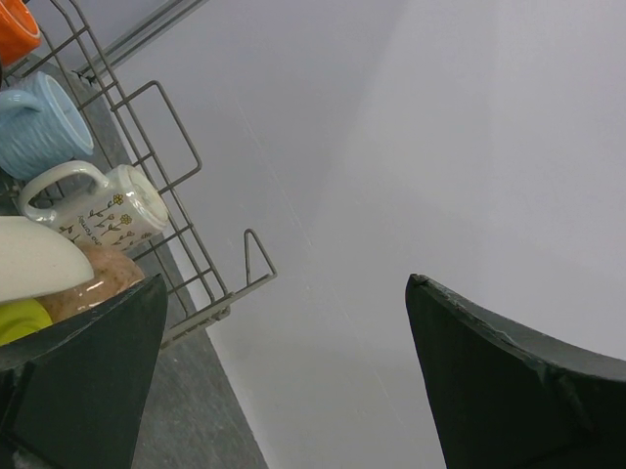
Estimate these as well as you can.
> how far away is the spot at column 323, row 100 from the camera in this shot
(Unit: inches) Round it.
30 inches
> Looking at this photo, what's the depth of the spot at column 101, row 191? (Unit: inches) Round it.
17 inches
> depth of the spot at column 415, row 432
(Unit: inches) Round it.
28 inches
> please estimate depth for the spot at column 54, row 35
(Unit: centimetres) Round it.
75 centimetres
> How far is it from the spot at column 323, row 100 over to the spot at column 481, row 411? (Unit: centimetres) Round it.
73 centimetres
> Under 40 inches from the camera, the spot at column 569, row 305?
yep
